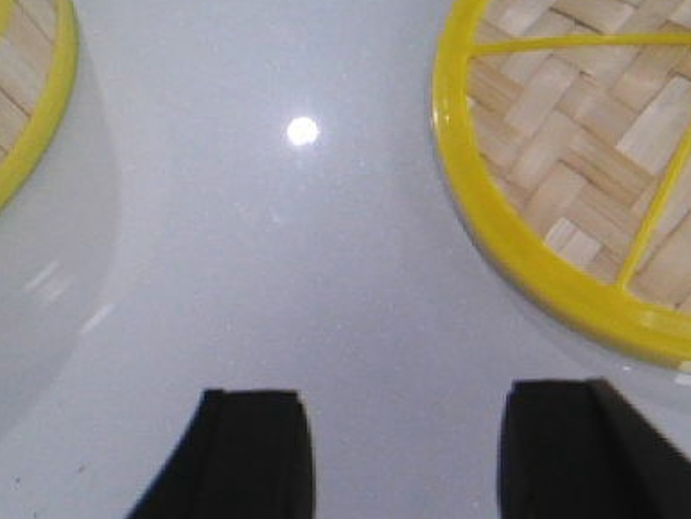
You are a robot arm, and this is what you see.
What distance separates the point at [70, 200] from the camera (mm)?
375 mm
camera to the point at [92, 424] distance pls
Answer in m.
0.336 m
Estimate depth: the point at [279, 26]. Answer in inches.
15.4 in
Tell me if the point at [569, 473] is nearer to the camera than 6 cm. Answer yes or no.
no
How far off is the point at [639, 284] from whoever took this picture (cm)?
29.8 cm
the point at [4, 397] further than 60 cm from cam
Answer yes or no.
no
